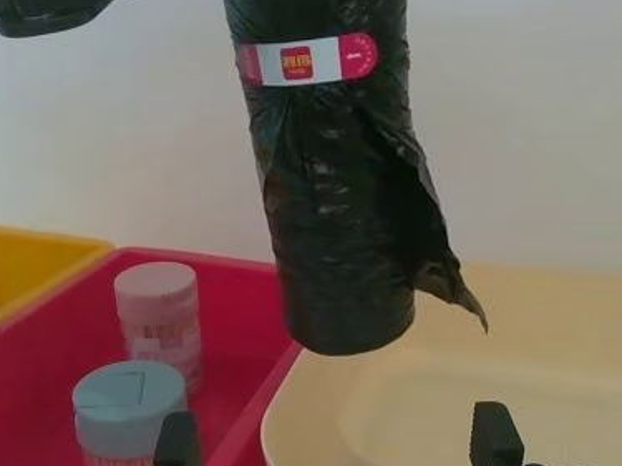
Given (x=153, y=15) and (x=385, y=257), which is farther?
(x=153, y=15)

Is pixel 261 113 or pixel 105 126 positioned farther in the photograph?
pixel 105 126

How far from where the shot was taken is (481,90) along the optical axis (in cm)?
45.2

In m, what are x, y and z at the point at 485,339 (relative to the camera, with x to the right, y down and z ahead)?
(0.119, 0.073, 0.442)

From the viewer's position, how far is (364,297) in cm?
17.8

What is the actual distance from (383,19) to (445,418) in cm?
30.4

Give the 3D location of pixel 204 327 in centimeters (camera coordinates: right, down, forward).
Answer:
(-7.5, 6.8, 46.0)

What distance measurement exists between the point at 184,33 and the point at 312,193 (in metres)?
0.38

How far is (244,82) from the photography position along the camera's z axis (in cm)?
16.0

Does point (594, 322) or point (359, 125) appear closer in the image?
point (359, 125)

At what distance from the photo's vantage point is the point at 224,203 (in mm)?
546

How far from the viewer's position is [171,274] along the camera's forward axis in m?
0.40

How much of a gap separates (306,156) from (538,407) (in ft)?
1.03

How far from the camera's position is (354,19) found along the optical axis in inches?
5.68

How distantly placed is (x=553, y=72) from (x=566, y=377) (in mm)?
202

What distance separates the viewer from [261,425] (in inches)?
11.26

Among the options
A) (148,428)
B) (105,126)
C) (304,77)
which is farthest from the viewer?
(105,126)

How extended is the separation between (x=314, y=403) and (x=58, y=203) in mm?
368

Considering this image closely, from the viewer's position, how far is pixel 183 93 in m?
0.52

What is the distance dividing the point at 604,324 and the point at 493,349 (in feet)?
0.24

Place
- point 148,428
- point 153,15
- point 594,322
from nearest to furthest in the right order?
point 148,428 → point 594,322 → point 153,15

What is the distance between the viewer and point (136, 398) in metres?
0.28

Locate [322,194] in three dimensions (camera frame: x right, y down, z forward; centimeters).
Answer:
(0.3, -0.9, 16.4)
